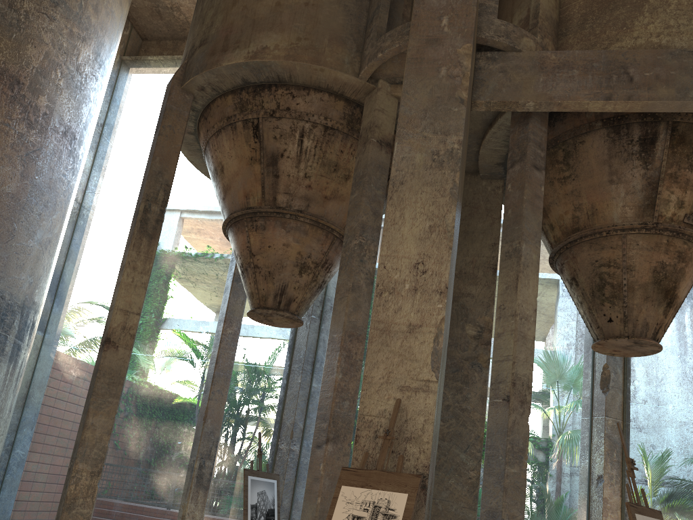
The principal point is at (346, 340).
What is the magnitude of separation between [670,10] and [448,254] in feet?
13.6

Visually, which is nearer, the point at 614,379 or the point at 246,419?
the point at 614,379

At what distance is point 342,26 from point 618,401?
23.5ft

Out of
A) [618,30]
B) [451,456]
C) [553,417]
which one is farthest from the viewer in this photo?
[553,417]

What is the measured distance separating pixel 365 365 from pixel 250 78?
15.4ft

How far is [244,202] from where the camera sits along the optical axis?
815 centimetres

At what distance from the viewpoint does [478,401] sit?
8250 millimetres

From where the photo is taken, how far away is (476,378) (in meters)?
8.33

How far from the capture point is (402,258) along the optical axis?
521 centimetres

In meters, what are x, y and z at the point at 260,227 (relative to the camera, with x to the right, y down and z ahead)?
(-1.18, -1.54, 8.10)

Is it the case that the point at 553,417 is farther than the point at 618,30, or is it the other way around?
the point at 553,417

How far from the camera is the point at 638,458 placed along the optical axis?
4425cm

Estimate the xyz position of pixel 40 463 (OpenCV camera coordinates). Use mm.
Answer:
(-16560, 6648, 32162)

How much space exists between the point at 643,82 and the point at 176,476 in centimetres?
3468

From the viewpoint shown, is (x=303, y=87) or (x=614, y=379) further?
(x=614, y=379)

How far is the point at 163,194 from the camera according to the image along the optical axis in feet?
25.4

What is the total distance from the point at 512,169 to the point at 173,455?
36608mm

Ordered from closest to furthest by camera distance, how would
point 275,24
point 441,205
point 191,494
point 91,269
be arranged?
point 441,205 → point 275,24 → point 191,494 → point 91,269

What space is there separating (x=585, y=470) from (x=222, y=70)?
35725mm

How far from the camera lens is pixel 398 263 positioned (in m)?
5.21

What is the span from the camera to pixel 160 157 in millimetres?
7768

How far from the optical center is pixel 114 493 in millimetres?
35780

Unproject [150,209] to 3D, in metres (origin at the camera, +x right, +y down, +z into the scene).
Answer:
(-2.50, -1.67, 7.60)
